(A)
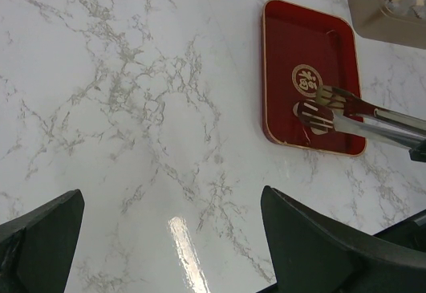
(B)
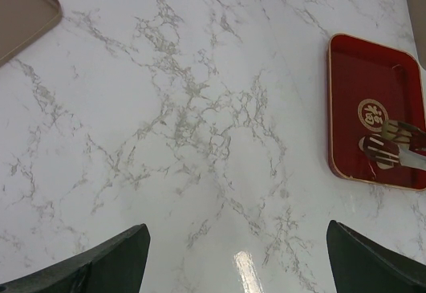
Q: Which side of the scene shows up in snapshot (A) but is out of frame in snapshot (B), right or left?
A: right
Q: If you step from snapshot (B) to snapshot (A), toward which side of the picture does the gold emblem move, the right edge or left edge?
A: left edge
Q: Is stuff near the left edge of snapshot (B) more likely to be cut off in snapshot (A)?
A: yes
